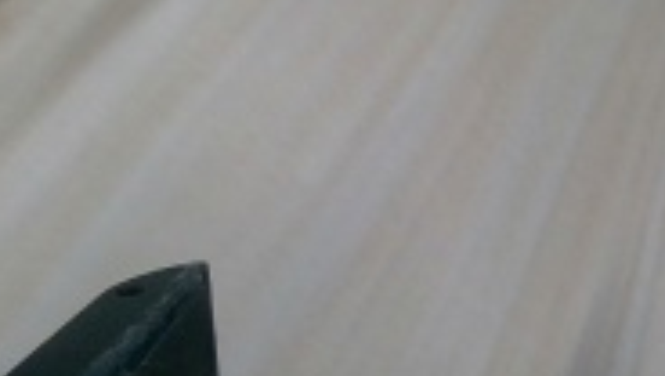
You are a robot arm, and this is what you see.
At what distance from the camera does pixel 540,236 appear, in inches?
6.2
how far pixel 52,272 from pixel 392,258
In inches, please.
2.5
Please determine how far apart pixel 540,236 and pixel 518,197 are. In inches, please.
0.4
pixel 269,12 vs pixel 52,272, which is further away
pixel 269,12
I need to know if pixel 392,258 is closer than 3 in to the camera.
no
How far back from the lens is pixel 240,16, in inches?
7.6
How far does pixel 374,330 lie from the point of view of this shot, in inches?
5.7
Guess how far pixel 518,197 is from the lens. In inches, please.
6.5
